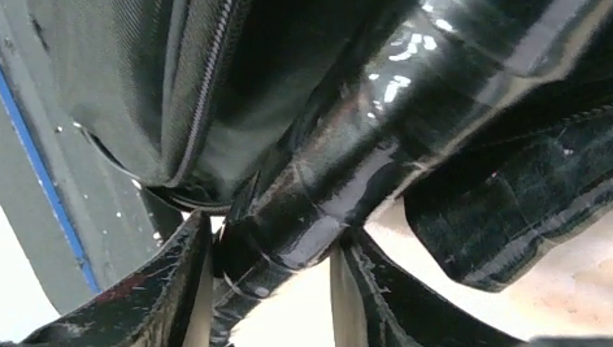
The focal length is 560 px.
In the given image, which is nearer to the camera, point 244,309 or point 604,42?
point 604,42

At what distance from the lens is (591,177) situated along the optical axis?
93 mm

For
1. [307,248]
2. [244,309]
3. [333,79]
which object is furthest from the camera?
[244,309]

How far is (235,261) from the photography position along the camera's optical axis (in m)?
0.134

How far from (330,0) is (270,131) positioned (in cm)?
4.0

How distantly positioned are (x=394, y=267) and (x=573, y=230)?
1.29 inches

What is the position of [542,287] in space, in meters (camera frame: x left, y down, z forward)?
(-0.056, 0.027, 0.136)

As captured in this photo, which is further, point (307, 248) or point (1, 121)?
point (1, 121)

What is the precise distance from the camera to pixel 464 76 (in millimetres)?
81

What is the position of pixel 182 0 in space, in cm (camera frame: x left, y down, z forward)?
(2.3, -3.2, 10.3)

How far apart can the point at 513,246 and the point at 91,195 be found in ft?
0.589

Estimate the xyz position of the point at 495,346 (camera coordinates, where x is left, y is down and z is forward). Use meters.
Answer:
(-0.023, 0.021, 0.069)

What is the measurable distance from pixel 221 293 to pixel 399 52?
82 mm

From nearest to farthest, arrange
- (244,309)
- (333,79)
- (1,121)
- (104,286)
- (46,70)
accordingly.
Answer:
(333,79) → (244,309) → (46,70) → (1,121) → (104,286)

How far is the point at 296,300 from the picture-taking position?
19.1 cm

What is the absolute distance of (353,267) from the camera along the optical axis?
0.361 feet

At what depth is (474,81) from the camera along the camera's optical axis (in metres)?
0.081

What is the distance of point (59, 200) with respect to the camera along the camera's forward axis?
248 millimetres

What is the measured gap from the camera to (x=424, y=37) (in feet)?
0.266

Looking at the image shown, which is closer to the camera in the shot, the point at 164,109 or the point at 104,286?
the point at 164,109

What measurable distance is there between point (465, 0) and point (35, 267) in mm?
278

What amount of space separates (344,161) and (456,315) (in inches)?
1.27

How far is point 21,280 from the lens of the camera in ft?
1.037
